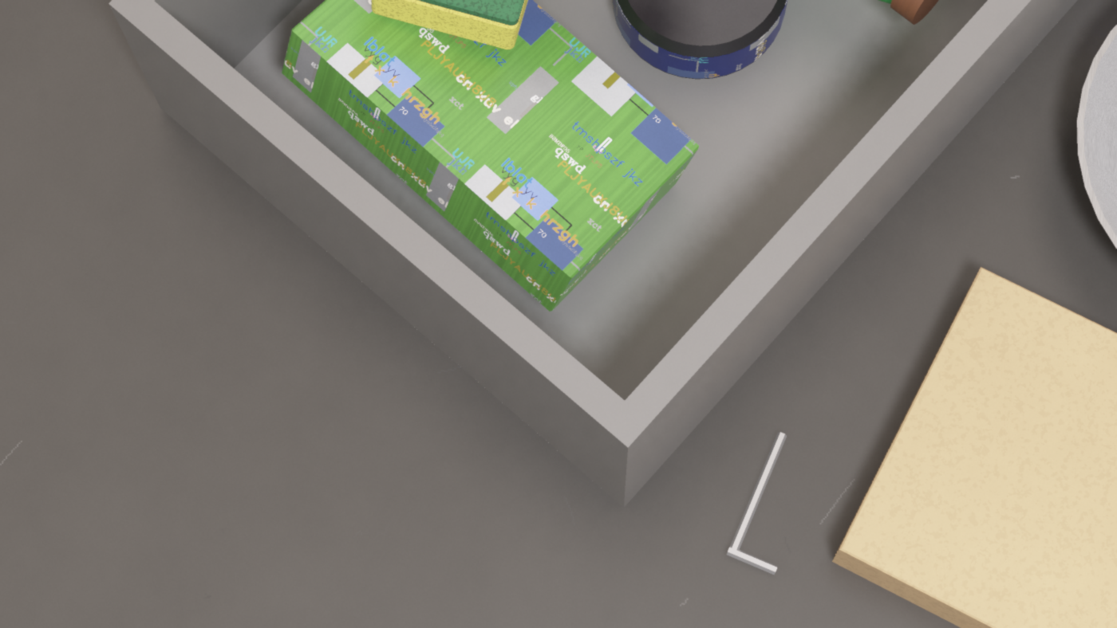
Question: Guess how far the box located at (497, 134) is from the lens.
Answer: Roughly 997 mm.

Question: distance camera the hex key located at (752, 508)
Answer: Somewhere near 1010 mm.

Question: I'd like the distance from the camera to the spot at pixel (428, 565).
Answer: It's about 1009 mm away.

Question: If I'm looking through this camera, how far away is the spot at pixel (993, 519)?
Answer: Maybe 979 mm.

Question: Estimate the camera's range to the spot at pixel (577, 450).
Answer: Maybe 987 mm.

Question: Estimate depth: the spot at pixel (926, 315).
Answer: The camera is 1040 mm from the spot at pixel (926, 315).

